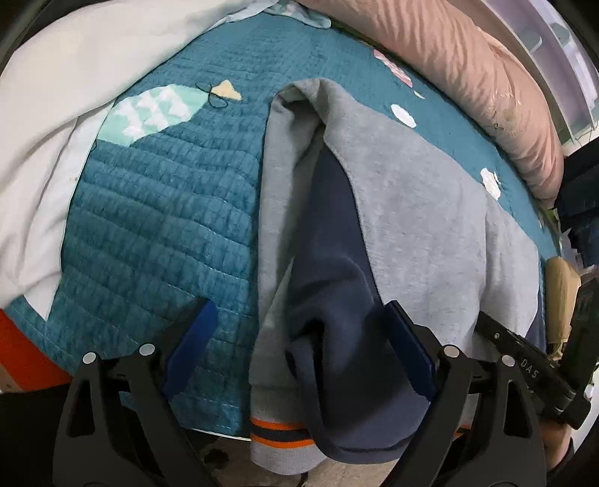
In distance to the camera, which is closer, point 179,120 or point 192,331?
point 192,331

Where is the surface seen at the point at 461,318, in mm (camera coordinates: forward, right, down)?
(127, 114, 55)

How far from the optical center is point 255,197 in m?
0.136

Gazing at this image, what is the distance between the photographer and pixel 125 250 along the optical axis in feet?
0.327

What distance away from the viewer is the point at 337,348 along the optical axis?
0.294ft

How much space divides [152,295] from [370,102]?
286 mm

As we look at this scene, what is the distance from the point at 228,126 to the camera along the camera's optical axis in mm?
150

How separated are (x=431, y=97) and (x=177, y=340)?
0.509m

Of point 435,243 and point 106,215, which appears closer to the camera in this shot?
point 106,215

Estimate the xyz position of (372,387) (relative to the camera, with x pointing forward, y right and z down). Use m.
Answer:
(0.089, 0.034, 0.069)

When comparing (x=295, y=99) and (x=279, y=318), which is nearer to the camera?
(x=279, y=318)

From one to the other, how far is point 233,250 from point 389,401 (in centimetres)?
11.5

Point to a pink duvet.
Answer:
[467, 67]

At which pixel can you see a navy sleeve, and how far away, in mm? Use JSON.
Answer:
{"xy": [330, 244], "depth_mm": 109}

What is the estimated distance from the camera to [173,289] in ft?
0.341

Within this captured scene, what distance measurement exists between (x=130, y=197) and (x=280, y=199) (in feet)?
0.312

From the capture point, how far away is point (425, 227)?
133 millimetres

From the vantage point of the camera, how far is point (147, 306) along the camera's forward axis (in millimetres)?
96

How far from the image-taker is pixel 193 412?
8.5cm

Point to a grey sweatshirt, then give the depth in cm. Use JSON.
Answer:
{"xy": [430, 209], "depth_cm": 13.6}

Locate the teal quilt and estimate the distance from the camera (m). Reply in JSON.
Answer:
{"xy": [157, 209], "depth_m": 0.114}
